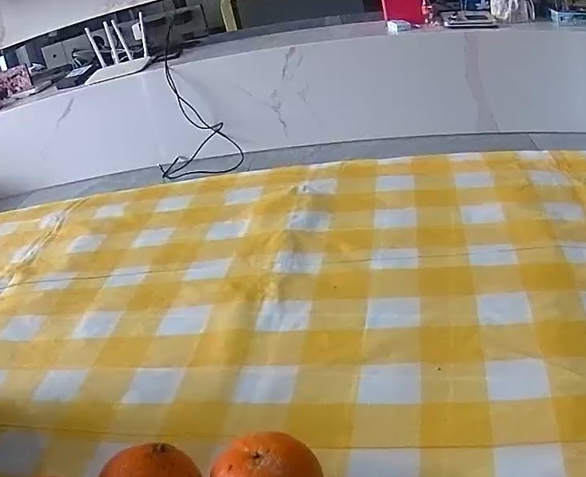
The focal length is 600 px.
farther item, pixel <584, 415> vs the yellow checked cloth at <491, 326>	yellow checked cloth at <491, 326>
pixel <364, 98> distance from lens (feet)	5.4
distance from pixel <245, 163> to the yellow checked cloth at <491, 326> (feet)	4.7
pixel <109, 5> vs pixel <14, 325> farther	pixel <109, 5>
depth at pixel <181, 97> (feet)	5.6
